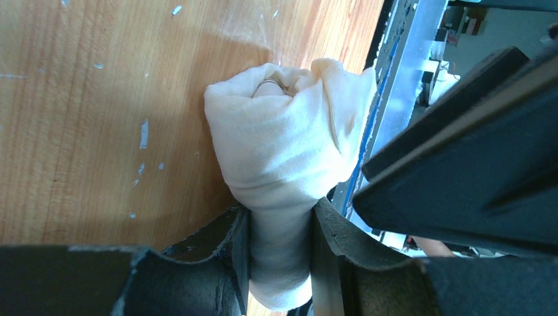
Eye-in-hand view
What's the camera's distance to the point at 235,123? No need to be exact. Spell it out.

nine centimetres

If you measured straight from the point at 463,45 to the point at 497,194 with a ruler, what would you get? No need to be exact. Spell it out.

four hundred sixty-five centimetres

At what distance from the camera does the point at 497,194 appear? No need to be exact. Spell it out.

seven centimetres

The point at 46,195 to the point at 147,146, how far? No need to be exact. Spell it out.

three centimetres

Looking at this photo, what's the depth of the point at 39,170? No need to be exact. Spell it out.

seven centimetres

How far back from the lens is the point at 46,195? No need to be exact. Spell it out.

seven centimetres

